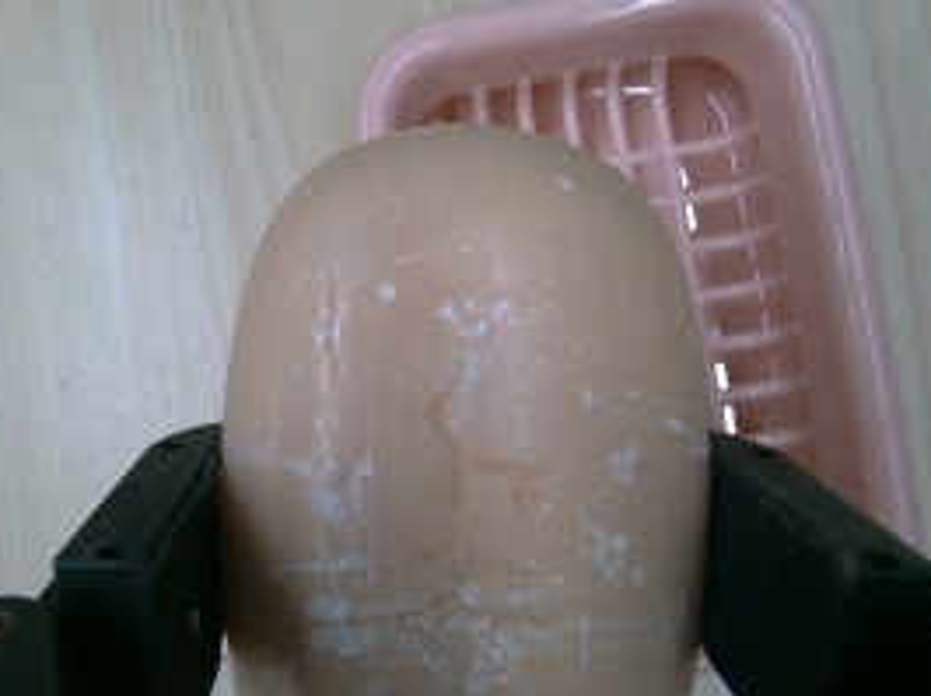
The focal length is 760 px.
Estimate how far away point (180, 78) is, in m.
0.18
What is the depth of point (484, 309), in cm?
7.3
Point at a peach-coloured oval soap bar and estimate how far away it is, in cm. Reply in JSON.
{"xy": [467, 431], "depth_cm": 7.2}
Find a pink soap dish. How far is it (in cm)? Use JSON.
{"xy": [684, 85], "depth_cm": 14.2}
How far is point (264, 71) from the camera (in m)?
0.17
